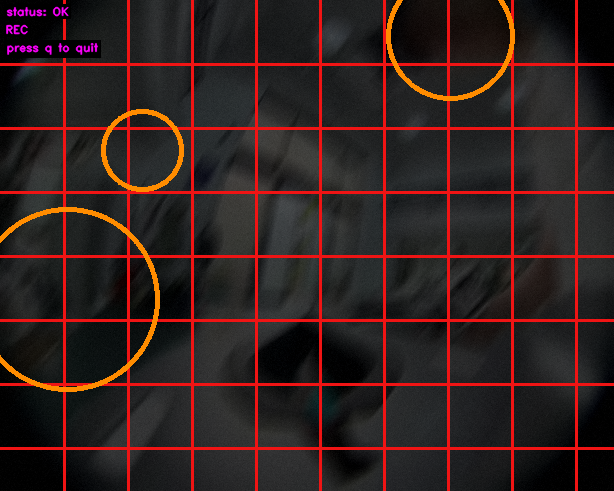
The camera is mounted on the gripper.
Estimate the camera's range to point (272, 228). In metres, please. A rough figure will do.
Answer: 2.7 m.
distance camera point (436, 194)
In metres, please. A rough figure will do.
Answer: 3.3 m.
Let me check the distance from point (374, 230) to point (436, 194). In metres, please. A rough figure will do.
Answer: 2.2 m.
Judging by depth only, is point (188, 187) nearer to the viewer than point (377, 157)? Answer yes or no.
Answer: Yes.
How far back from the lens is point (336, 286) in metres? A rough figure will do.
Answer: 3.7 m.
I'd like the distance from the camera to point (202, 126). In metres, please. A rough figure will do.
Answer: 1.6 m.
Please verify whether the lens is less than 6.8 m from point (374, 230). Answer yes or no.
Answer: Yes.
